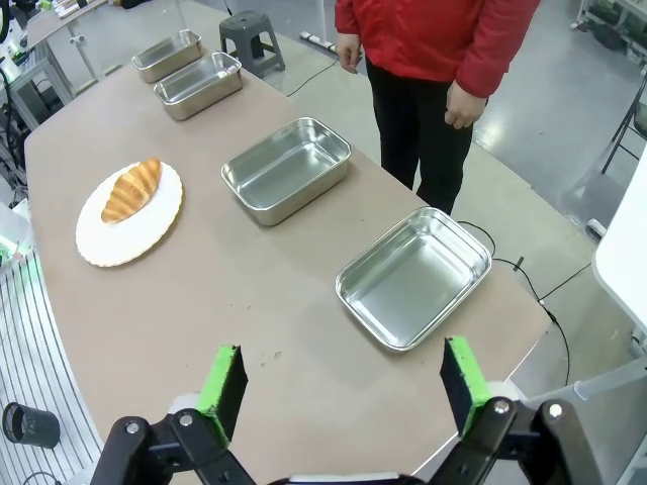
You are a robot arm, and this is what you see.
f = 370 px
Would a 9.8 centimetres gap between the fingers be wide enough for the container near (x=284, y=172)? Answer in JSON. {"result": false}
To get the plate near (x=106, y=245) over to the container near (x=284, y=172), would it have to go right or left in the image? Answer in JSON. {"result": "right"}
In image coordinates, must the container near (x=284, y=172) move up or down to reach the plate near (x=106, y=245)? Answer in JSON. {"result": "down"}
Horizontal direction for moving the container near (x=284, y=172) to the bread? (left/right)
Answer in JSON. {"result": "left"}
